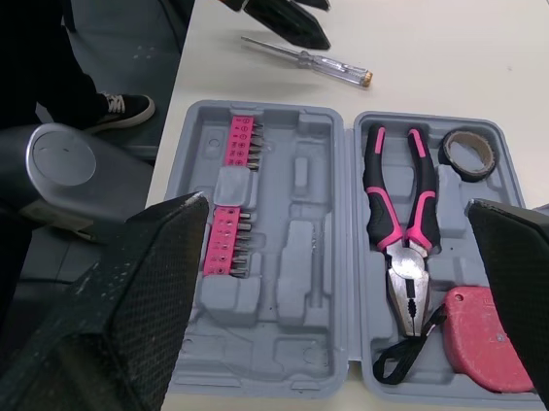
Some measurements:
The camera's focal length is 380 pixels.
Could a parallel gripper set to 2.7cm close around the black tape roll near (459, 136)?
no

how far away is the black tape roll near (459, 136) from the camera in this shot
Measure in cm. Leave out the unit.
29.8

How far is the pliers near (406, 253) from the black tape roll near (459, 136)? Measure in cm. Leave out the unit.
11.2

